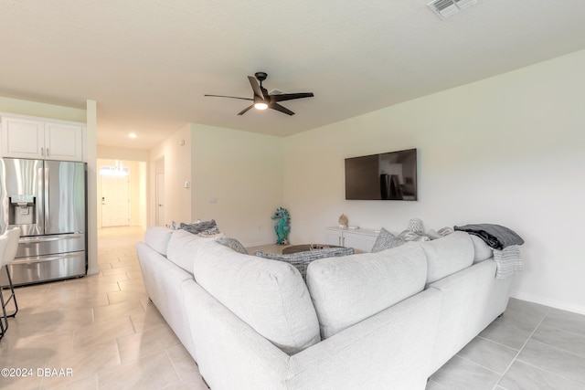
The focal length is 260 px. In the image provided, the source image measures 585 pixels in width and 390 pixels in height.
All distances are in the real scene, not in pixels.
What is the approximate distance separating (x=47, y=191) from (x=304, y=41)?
12.3ft

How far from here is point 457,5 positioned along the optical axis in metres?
1.94

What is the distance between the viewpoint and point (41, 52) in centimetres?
256

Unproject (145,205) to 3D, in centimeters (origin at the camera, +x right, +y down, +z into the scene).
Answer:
(-461, 32, 831)

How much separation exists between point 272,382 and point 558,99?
372 cm

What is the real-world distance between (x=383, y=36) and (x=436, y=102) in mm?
1746

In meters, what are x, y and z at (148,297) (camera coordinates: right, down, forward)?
(-1.62, 1.15, 2.97)

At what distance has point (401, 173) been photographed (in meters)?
3.87

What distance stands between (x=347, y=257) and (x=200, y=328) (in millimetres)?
852

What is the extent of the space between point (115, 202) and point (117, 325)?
27.3 feet

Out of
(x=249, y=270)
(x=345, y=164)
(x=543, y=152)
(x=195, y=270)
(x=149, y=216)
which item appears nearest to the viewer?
(x=249, y=270)

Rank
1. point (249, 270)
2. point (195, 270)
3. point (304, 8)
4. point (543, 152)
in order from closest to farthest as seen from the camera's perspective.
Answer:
point (249, 270)
point (195, 270)
point (304, 8)
point (543, 152)

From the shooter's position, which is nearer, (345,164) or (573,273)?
(573,273)

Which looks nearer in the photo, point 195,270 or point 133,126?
point 195,270

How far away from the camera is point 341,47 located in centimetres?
252

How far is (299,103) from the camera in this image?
13.0 feet

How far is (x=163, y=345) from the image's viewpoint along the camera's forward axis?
2.06 metres

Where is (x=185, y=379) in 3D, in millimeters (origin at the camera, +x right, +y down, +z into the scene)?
(-684, 1176, 1685)

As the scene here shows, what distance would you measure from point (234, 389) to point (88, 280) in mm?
3516

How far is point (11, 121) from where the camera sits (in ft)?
11.5

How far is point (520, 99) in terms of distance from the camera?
2.94m

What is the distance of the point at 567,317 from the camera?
2.54 m

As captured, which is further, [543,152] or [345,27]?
[543,152]
